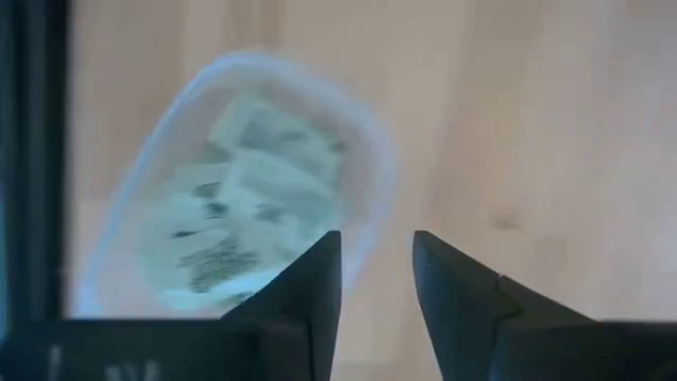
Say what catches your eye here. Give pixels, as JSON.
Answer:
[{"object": "clear bin", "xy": [372, 149]}]

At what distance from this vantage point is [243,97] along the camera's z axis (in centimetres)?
17.4

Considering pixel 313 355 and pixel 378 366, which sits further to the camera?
pixel 378 366

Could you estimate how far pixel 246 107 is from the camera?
17.5 cm

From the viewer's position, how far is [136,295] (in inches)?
7.35

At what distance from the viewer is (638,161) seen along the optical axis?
8.55 inches

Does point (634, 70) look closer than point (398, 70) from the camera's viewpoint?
No

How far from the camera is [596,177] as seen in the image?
0.215 m

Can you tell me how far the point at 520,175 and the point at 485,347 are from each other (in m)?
0.170

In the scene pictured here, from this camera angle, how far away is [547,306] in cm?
6.1

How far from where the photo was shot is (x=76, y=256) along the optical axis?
0.181m

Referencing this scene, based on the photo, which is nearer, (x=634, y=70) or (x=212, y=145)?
(x=212, y=145)

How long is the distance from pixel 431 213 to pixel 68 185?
195 mm

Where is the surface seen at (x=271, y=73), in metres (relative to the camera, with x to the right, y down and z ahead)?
(-0.034, -0.059, 0.173)

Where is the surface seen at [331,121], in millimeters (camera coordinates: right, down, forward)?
(-3, -37, 183)

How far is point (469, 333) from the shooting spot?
0.226 feet

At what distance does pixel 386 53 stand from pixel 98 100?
5.70 inches

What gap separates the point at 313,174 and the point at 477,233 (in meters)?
0.107
